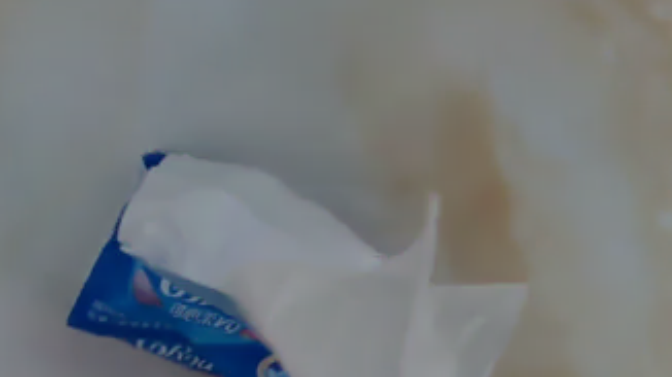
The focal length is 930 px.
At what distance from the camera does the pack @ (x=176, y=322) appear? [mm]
454 mm

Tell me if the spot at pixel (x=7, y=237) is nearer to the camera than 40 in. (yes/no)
Yes

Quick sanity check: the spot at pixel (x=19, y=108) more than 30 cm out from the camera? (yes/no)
Yes

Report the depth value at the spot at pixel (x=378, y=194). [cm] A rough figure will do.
51 cm

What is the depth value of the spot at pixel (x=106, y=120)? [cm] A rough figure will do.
50 cm

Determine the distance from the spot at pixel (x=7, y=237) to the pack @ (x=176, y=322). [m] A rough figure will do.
0.12 m

